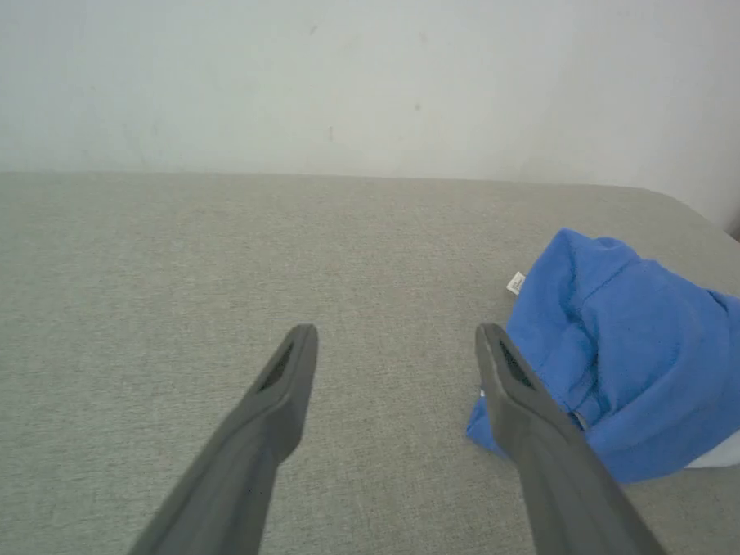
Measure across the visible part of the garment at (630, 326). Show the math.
Physical span ≈ 15.8 cm
Endpoints: (559, 233), (721, 443)
Span in the image = sqrt((721 - 559)^2 + (443 - 233)^2) = 265 px
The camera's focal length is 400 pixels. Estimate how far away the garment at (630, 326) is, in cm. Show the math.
Depth = focal length * physical span / span in the image = 400 * 15.8 / 265 = 23.8 cm
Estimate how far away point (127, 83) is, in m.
0.48
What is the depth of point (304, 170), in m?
0.62
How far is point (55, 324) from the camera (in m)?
0.25
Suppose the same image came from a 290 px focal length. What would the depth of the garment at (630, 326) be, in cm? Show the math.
Depth = focal length * physical span / span in the image = 290 * 15.8 / 265 = 17.3 cm
